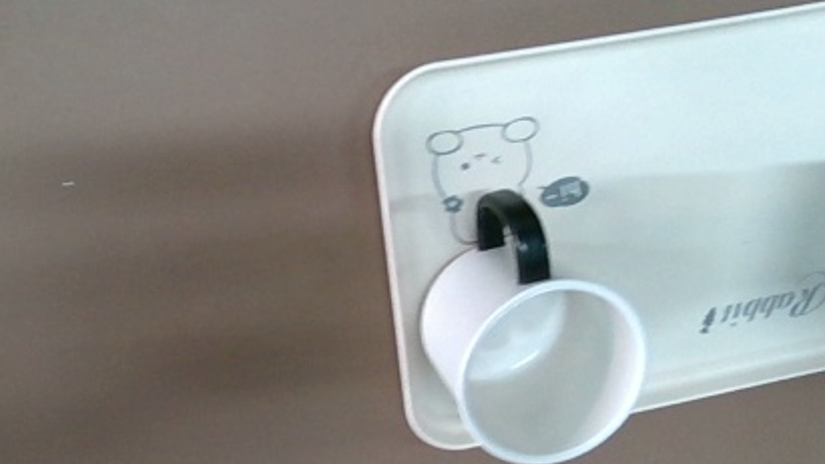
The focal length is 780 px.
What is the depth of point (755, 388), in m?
0.493
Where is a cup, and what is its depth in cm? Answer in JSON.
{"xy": [538, 354], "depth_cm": 45.9}
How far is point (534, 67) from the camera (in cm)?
39.6
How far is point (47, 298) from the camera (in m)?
0.399
